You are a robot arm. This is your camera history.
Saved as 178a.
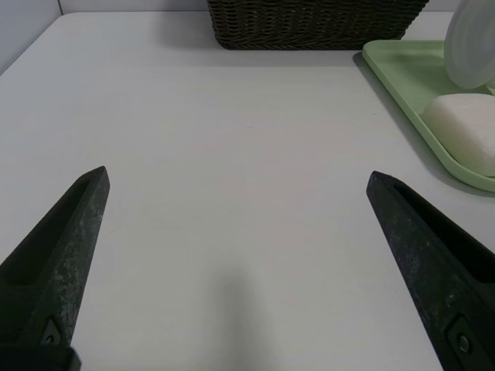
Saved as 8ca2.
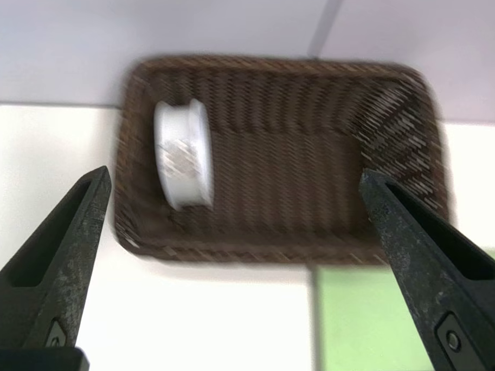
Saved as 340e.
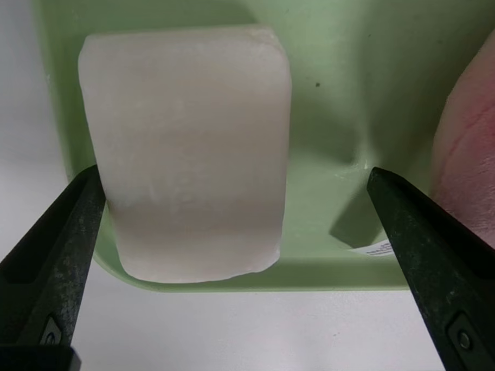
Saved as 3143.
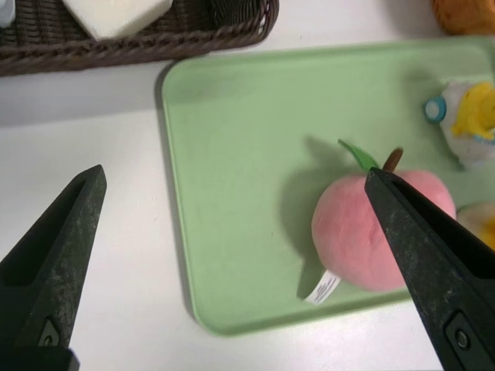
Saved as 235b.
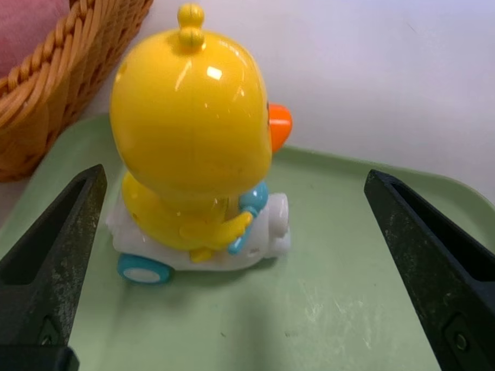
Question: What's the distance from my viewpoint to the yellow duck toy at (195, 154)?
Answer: 9.7 cm

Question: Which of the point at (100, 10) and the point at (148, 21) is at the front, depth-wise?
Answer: the point at (100, 10)

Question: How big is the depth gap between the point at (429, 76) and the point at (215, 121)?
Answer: 21.4 cm

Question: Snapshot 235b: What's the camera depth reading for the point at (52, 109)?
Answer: 17.7 cm

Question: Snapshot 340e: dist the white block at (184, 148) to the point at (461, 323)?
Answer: 8.1 cm

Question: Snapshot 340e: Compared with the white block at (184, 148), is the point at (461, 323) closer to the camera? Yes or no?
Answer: yes

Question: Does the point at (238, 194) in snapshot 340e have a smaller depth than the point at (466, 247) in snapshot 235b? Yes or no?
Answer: no

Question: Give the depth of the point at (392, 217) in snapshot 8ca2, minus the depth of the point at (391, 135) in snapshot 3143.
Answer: -28.5 cm

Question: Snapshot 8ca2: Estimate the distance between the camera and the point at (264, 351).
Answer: 36.4 cm

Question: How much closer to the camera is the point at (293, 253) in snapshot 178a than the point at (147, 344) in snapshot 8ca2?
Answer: 13.6 cm

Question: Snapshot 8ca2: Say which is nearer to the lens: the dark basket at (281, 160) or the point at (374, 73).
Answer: the point at (374, 73)

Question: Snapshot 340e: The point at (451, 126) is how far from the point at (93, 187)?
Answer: 10.8 cm

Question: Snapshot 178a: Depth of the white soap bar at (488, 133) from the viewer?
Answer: 27.4 cm

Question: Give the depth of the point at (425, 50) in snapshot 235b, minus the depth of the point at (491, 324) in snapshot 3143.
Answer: 25.9 cm

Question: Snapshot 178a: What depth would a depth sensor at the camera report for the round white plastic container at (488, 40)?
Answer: 35.1 cm

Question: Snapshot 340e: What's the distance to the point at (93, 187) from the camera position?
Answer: 11.0 cm

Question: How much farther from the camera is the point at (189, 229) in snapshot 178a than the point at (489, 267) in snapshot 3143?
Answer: 14.2 cm

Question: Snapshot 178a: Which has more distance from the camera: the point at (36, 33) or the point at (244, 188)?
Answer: the point at (36, 33)

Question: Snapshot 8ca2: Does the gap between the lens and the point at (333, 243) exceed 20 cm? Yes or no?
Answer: yes

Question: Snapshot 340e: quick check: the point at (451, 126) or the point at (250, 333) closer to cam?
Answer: the point at (451, 126)

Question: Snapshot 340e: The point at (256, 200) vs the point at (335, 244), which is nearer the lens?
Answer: the point at (256, 200)

